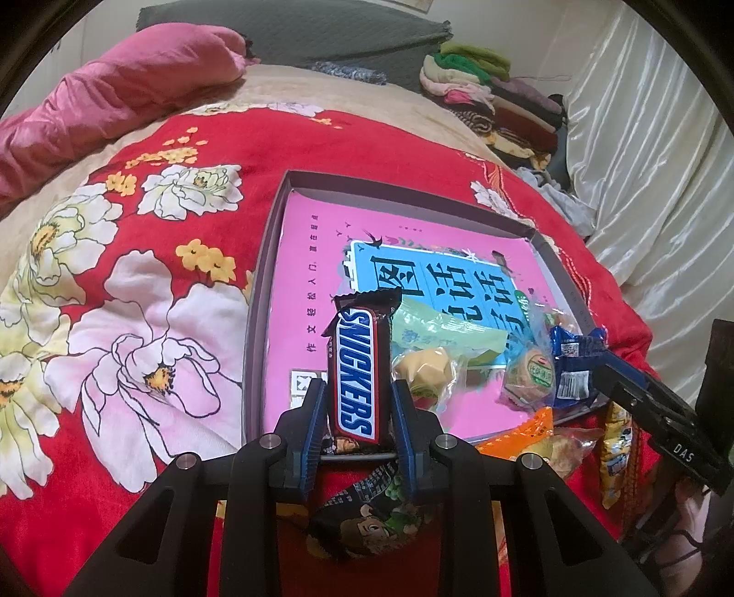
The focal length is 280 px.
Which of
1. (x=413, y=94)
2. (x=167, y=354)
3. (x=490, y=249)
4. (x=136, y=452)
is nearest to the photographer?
(x=136, y=452)

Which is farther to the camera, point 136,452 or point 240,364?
point 240,364

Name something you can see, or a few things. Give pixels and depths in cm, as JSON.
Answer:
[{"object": "bed", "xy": [137, 275], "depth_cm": 14.1}, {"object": "tray", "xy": [269, 285], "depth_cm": 17.2}]

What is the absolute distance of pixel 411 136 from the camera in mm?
489

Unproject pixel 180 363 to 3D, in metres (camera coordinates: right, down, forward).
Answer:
(-0.104, 0.028, 0.138)

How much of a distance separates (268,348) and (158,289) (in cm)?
8.7

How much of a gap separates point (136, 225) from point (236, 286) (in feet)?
0.354

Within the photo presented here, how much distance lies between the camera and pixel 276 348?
155mm

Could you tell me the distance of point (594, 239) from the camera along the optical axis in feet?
3.453

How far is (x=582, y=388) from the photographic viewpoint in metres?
0.161

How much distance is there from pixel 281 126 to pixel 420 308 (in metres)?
0.360

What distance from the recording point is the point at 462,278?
9.32 inches

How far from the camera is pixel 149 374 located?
0.128 metres

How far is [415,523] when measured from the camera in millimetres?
90

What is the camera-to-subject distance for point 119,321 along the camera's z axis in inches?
5.62

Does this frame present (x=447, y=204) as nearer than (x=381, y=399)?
No

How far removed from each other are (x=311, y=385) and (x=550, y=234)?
0.460 m

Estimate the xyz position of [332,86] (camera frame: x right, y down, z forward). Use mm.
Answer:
(-106, -833, 787)
